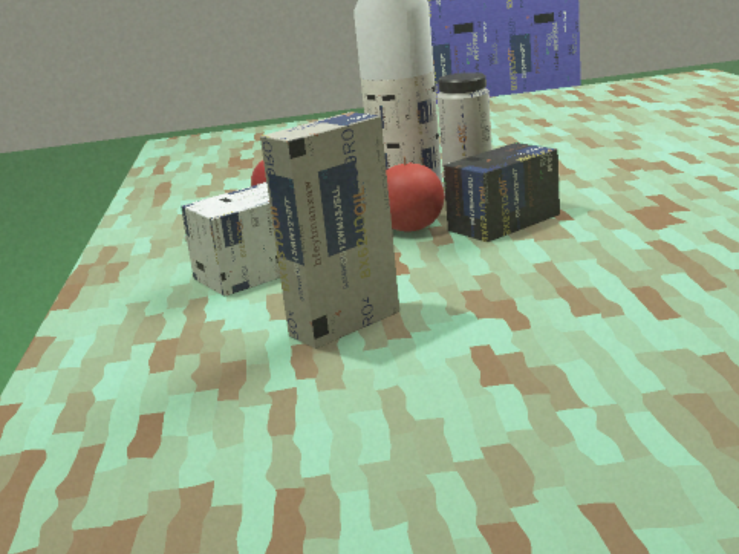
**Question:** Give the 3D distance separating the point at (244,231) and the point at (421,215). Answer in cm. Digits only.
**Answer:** 20.4

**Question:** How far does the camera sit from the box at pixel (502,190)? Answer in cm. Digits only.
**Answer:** 94.0

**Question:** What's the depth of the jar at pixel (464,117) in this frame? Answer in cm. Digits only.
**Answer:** 103.0

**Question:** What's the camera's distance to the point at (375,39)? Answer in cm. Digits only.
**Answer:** 102.2

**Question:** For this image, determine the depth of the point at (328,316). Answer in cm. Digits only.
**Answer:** 74.9

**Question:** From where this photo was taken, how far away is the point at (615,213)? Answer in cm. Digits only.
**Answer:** 99.1

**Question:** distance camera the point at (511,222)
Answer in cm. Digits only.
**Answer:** 96.0

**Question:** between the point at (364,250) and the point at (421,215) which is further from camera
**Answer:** point at (421,215)

